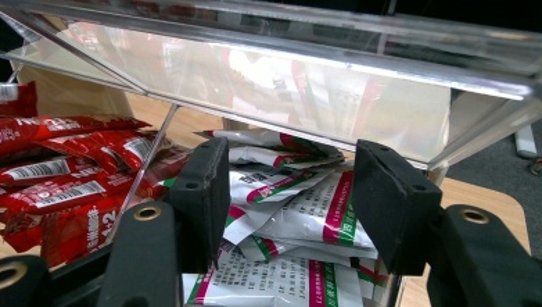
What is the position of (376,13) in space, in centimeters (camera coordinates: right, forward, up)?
(57.4, 164.1, 76.4)

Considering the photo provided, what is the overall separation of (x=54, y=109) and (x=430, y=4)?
191.1cm

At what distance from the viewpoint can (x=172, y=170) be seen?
0.600 ft

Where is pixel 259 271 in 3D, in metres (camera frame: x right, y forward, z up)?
(-0.005, 0.140, -0.055)

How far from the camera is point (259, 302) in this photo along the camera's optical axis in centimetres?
12.6

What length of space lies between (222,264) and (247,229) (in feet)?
0.084

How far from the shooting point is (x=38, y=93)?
21.4 cm

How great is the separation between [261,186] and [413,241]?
0.077 m

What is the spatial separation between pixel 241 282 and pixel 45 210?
9.2 centimetres

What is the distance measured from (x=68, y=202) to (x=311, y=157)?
4.76 inches

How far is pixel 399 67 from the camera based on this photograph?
64 millimetres

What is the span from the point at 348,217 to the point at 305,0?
1843 mm

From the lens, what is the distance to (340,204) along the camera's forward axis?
0.481 ft

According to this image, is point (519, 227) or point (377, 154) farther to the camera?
point (519, 227)

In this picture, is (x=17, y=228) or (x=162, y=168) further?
(x=162, y=168)

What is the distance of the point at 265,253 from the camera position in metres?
0.146

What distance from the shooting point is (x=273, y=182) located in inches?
5.69

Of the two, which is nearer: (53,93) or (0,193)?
(0,193)

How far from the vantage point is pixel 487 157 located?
4.419 feet

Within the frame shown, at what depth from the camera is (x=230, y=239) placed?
12.7 cm

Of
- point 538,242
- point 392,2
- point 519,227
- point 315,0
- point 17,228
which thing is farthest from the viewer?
point 315,0

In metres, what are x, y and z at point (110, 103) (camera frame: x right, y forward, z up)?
(-0.145, 0.267, 0.045)

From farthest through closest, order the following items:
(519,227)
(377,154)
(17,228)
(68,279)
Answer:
(519,227) → (17,228) → (377,154) → (68,279)
